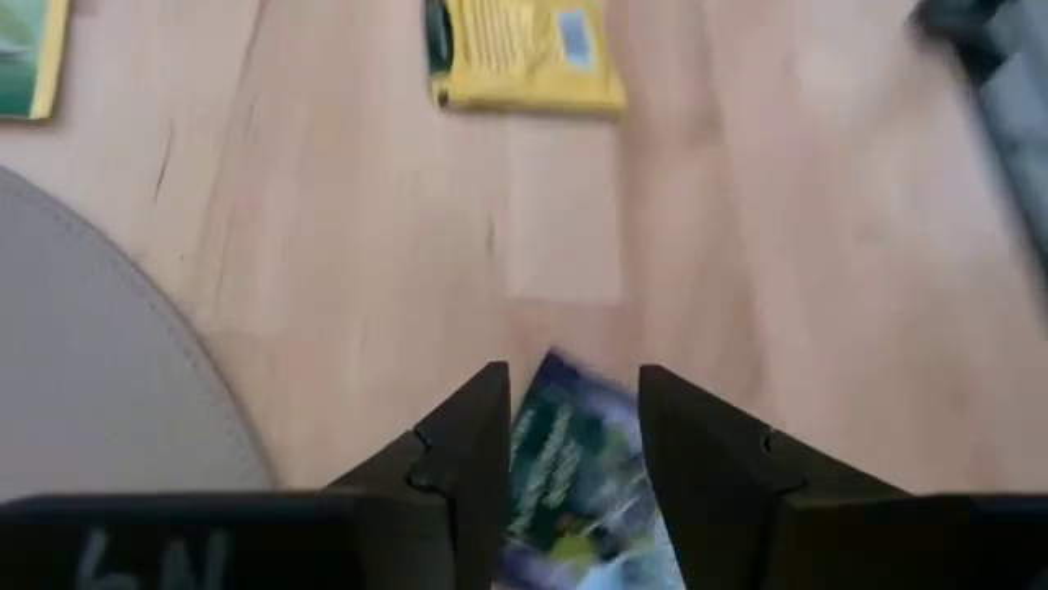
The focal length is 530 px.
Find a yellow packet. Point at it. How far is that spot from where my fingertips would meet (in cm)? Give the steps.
Where the fingertips would meet: at (577, 392), depth ≈ 11.0 cm
Yellow packet: at (518, 49), depth ≈ 20.9 cm
Forward = object depth - fingertip depth = 20.9 - 11.0 = 9.9 cm
Right of the fingertips ≈ -1.4 cm
Down from the fingertips ≈ -11.8 cm
Total distance = sqrt(forward^2 + right^2 + down^2) = sqrt(9.9^2 + (-1.4)^2 + (-11.8)^2) = 15.5 cm
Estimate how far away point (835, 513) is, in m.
0.047
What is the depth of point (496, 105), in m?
0.199
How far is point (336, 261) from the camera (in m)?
0.163
